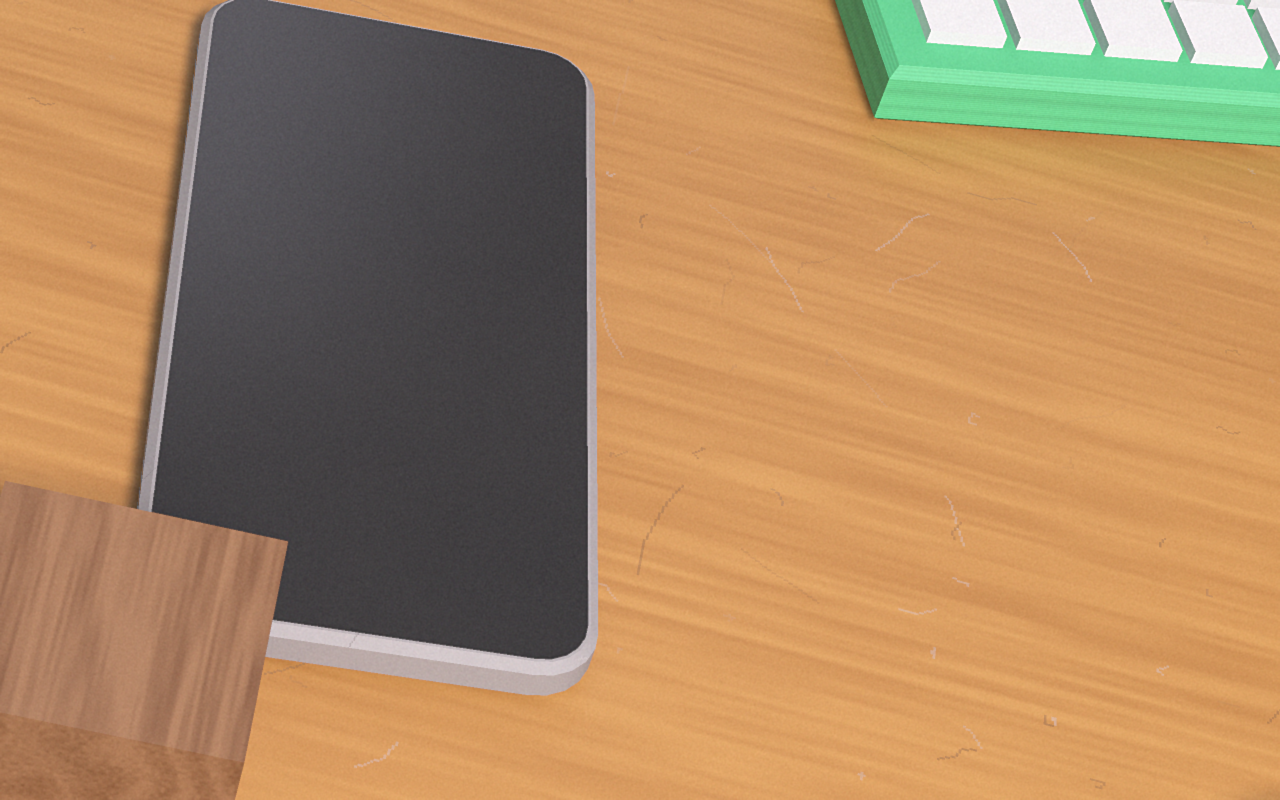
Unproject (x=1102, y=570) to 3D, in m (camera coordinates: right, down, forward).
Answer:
(0.080, 0.030, 0.557)

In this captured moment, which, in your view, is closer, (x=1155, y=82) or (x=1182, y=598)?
(x=1182, y=598)

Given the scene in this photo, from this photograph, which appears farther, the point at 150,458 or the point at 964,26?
the point at 964,26

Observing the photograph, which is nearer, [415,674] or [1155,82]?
[415,674]

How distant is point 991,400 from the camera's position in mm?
581

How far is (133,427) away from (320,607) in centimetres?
5.2

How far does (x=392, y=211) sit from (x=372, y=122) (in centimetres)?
2.3

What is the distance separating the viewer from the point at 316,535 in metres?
0.508

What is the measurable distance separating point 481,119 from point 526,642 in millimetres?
124

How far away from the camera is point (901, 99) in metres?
0.625

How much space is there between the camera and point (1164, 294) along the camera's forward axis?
0.614 meters

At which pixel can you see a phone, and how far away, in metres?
(389,341), 0.542 metres

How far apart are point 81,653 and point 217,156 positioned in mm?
147

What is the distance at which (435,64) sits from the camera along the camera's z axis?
596 mm

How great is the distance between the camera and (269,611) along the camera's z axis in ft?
1.481

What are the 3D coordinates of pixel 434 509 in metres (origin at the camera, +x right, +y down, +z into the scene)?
(-0.033, 0.018, 0.518)

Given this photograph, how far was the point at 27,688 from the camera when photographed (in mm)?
432

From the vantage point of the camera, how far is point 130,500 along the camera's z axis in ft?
1.688
